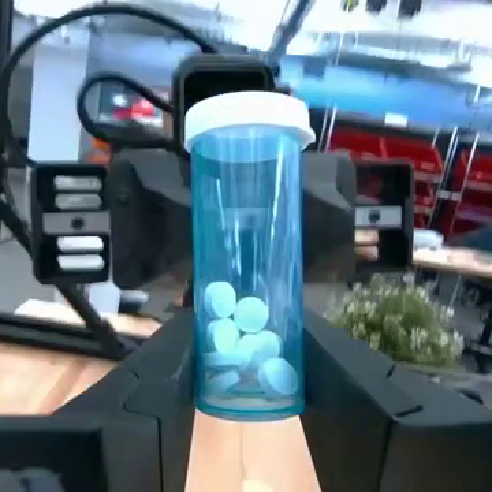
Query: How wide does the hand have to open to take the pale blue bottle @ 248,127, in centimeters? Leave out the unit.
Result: 2.1
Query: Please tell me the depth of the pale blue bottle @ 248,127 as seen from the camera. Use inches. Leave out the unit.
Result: 3.2
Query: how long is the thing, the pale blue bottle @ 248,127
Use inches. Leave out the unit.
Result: 2.4
